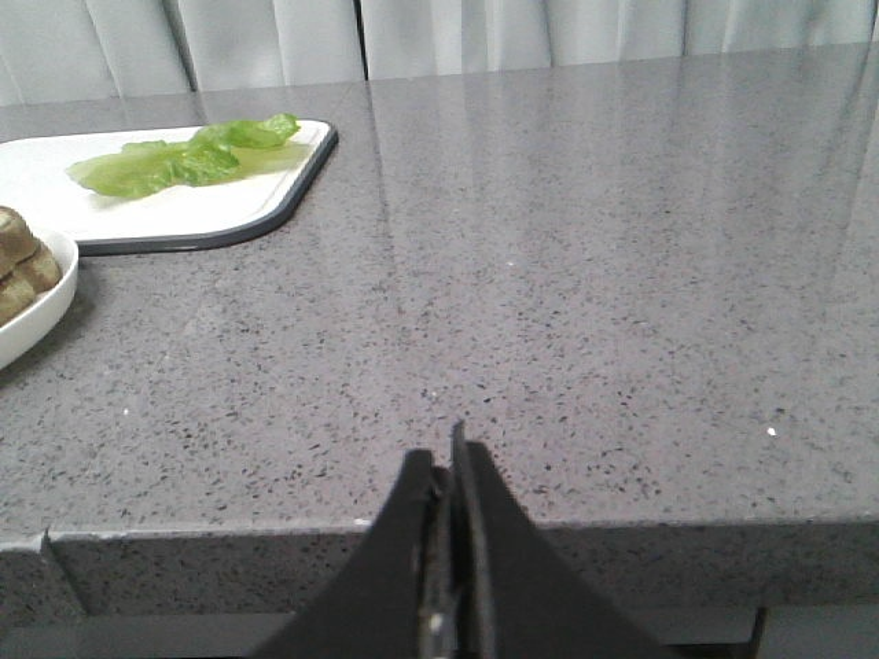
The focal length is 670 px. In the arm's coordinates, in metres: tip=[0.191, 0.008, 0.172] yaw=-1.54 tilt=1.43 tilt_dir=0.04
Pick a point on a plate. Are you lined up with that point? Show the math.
Plate: pixel (19, 335)
Where the gripper would land, going straight down: below the picture
Gap right in the picture ≈ -0.183 m
Gap up in the picture ≈ 0.159 m
Picture right, in the arm's axes = (cos(yaw), sin(yaw)) = (cos(-1.54), sin(-1.54)) = (0.031, -1.000)
Picture up, in the arm's axes = (-sin(yaw), cos(yaw)) = (1.000, 0.031)
Move = gap right · picture right + gap up · picture up = -0.183 · (0.031, -1.000) + 0.159 · (1.000, 0.031) = (0.153, 0.188) m
Goal = tip + move = (0.191, 0.008) + (0.153, 0.188) = (0.344, 0.196) m
Distance to move = √(0.153² + 0.188²) = 0.242 m
Lined up (within 0.02 m)? 0.242 ≥ 0.02, so no
